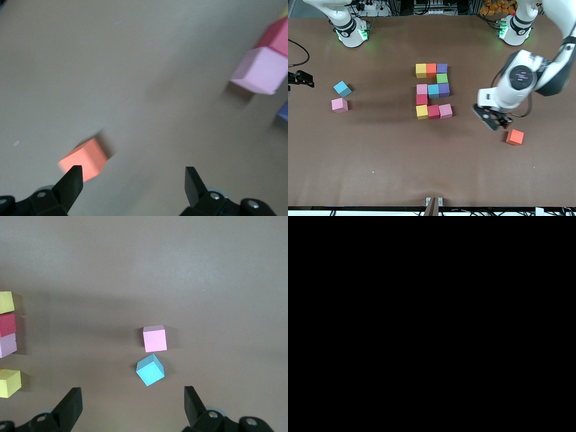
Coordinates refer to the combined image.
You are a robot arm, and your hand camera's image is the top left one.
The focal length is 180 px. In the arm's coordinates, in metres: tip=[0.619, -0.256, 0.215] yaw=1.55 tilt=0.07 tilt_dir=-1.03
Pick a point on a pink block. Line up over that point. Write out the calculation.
Pink block: at (261, 70)
Spot straight below the gripper: (147, 125)
Gap right in the image: about 0.205 m
Gap up in the image: about 0.107 m
Image right, in the arm's axes = (cos(yaw), sin(yaw)) = (cos(1.55), sin(1.55)) = (0.021, 1.000)
Image up, in the arm's axes = (-sin(yaw), cos(yaw)) = (-1.000, 0.021)
Move = gap right * image right + gap up * image up = 0.205 * (0.021, 1.000) + 0.107 * (-1.000, 0.021) = (-0.103, 0.207) m
New position = tip + move = (0.619, -0.256) + (-0.103, 0.207) = (0.516, -0.049) m
Length of the move = sqrt((-0.103)^2 + 0.207^2) = 0.231 m
Lined up already (within 0.02 m)? 0.231 >= 0.02, so no
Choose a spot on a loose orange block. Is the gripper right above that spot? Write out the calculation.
Loose orange block: at (83, 158)
Spot straight below the gripper: (147, 125)
Gap right in the image: about -0.123 m
Gap up in the image: about -0.053 m
Image right, in the arm's axes = (cos(yaw), sin(yaw)) = (cos(1.55), sin(1.55)) = (0.021, 1.000)
Image up, in the arm's axes = (-sin(yaw), cos(yaw)) = (-1.000, 0.021)
Move = gap right * image right + gap up * image up = -0.123 * (0.021, 1.000) + (-0.053) * (-1.000, 0.021) = (0.050, -0.124) m
New position = tip + move = (0.619, -0.256) + (0.050, -0.124) = (0.669, -0.380) m
Length of the move = sqrt(0.050^2 + (-0.124)^2) = 0.134 m
Lined up (within 0.02 m)? 0.134 >= 0.02, so no
